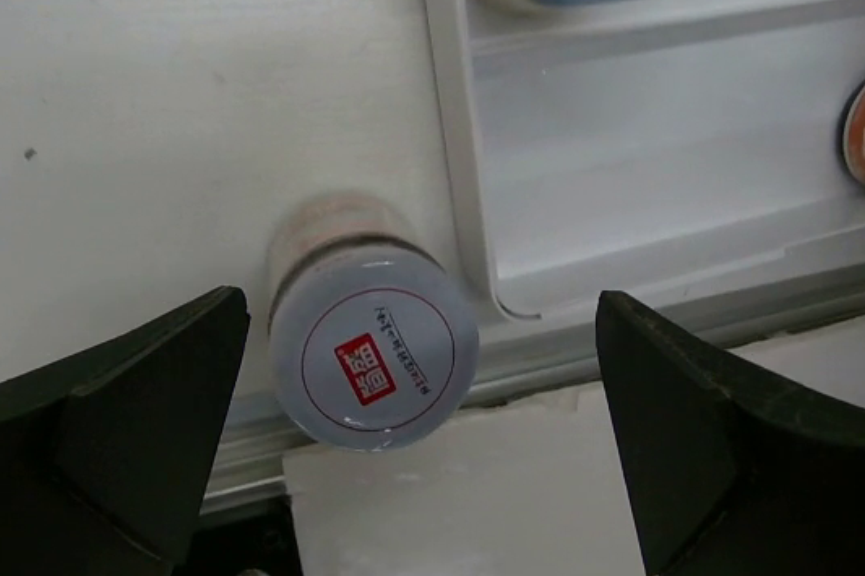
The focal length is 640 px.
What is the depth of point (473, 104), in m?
0.224
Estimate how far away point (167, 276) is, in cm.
25.3
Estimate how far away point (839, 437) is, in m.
0.063
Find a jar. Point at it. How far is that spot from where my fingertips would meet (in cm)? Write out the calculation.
Where the fingertips would meet: at (417, 303), depth: about 14.9 cm
Jar: at (372, 326), depth: about 17.8 cm
Ahead = object depth - fingertip depth = 17.8 - 14.9 = 2.9 cm
Right of the fingertips: about -1.4 cm
Down from the fingertips: about 1.0 cm
Distance = sqrt(ahead^2 + right^2 + down^2) = sqrt(2.9^2 + (-1.4)^2 + 1.0^2) = 3.4 cm
